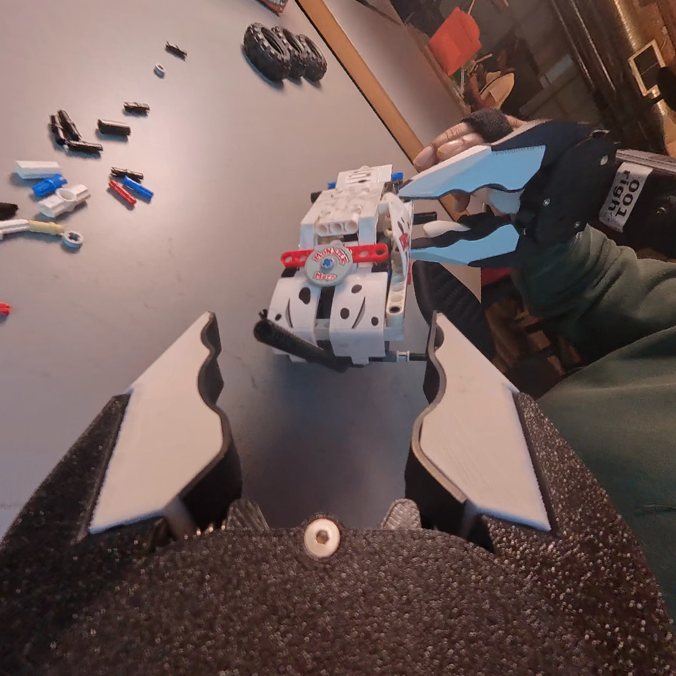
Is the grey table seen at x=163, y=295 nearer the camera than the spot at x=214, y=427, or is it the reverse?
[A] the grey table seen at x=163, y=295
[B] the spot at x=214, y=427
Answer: [B] the spot at x=214, y=427
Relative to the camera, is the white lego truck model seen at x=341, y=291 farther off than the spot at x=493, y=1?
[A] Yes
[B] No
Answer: [B] No
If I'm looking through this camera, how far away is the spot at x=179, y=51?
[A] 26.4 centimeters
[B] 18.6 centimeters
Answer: [A] 26.4 centimeters
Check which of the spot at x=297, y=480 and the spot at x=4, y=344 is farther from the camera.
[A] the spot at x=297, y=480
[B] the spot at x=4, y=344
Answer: [A] the spot at x=297, y=480
